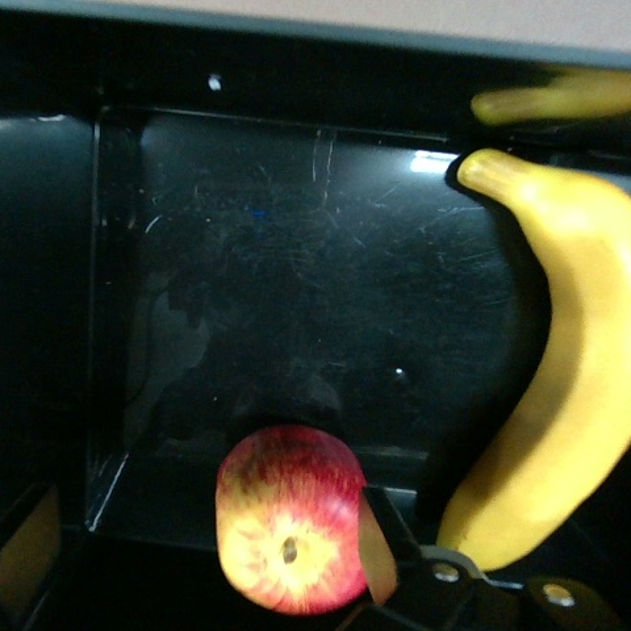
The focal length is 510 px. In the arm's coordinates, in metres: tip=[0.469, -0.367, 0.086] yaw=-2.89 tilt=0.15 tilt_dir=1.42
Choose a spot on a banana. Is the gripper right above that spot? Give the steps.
Banana: at (585, 404)
Where the gripper would land: (230, 406)
Offset right in the image ≈ 0.146 m
Offset up in the image ≈ 0.017 m
Image right, in the arm's axes = (cos(yaw), sin(yaw)) = (cos(-2.89), sin(-2.89)) = (-0.969, -0.249)
Image up, in the arm's axes = (-sin(yaw), cos(yaw)) = (0.249, -0.969)
Move = offset right * image right + offset up * image up = 0.146 * (-0.969, -0.249) + 0.017 * (0.249, -0.969) = (-0.137, -0.053) m
New position = tip + move = (0.469, -0.367) + (-0.137, -0.053) = (0.332, -0.420) m
Distance to move = sqrt((-0.137)^2 + (-0.053)^2) = 0.147 m
Lined up (within 0.02 m)? 0.147 >= 0.02, so no
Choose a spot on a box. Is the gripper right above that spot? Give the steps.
Box: at (214, 235)
Where the gripper would land: (230, 406)
Offset right in the image ≈ -0.004 m
Offset up in the image ≈ 0.084 m
Image right, in the arm's axes = (cos(yaw), sin(yaw)) = (cos(-2.89), sin(-2.89)) = (-0.969, -0.249)
Image up, in the arm's axes = (-sin(yaw), cos(yaw)) = (0.249, -0.969)
Move = offset right * image right + offset up * image up = -0.004 * (-0.969, -0.249) + 0.084 * (0.249, -0.969) = (0.025, -0.080) m
New position = tip + move = (0.469, -0.367) + (0.025, -0.080) = (0.494, -0.447) m
Distance to move = sqrt(0.025^2 + (-0.080)^2) = 0.084 m
Lined up (within 0.02 m)? 0.084 >= 0.02, so no
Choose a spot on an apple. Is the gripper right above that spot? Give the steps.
Apple: at (291, 480)
Where the gripper would land: (230, 406)
Offset right in the image ≈ 0.028 m
Offset up in the image ≈ -0.007 m
Image right, in the arm's axes = (cos(yaw), sin(yaw)) = (cos(-2.89), sin(-2.89)) = (-0.969, -0.249)
Image up, in the arm's axes = (-sin(yaw), cos(yaw)) = (0.249, -0.969)
Move = offset right * image right + offset up * image up = 0.028 * (-0.969, -0.249) + (-0.007) * (0.249, -0.969) = (-0.029, 0.000) m
New position = tip + move = (0.469, -0.367) + (-0.029, 0.000) = (0.440, -0.367) m
Distance to move = sqrt((-0.029)^2 + 0.000^2) = 0.029 m
Lined up (within 0.02 m)? 0.029 >= 0.02, so no
